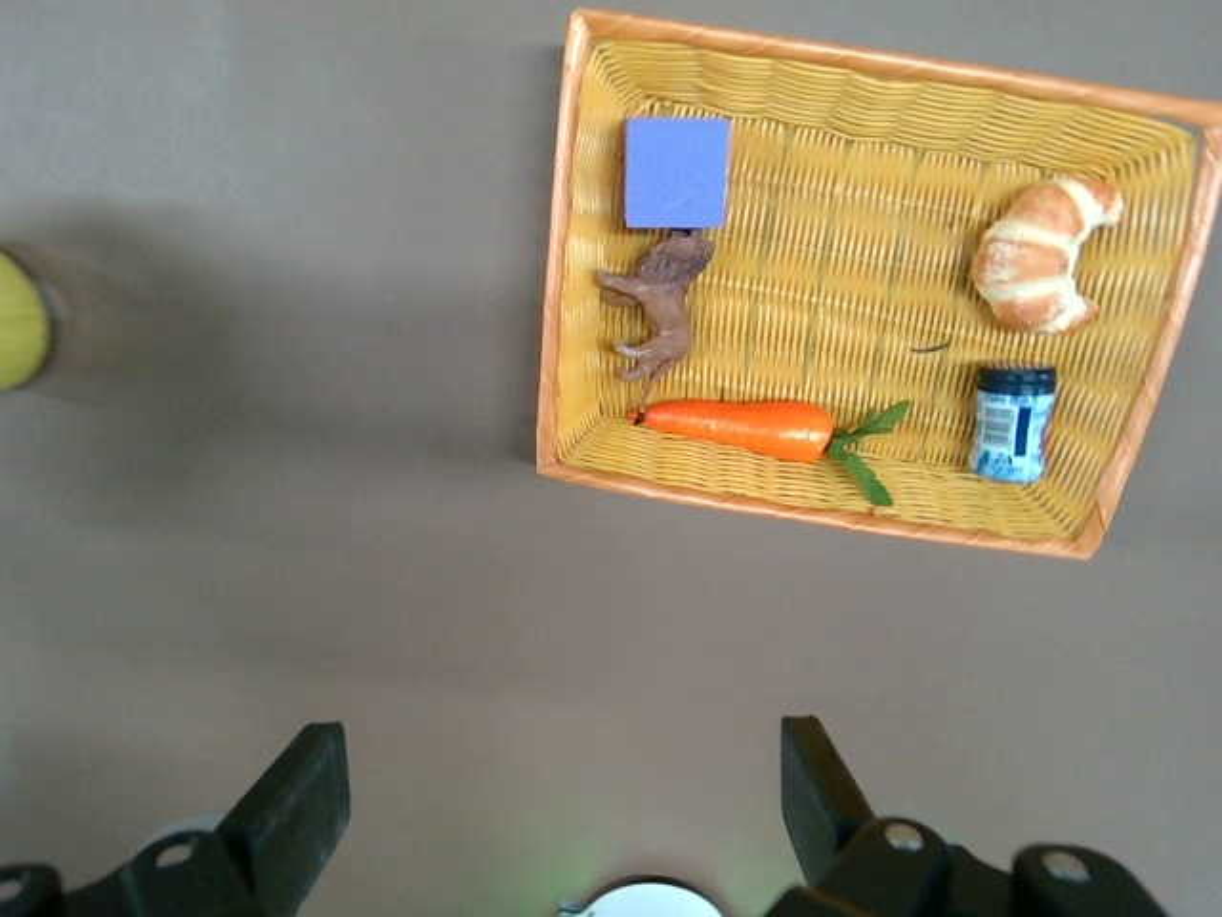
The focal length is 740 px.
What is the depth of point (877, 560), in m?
0.575
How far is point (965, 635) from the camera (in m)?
0.591
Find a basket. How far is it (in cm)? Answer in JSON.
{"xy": [875, 161], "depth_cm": 48.7}
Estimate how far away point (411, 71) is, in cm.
48.6
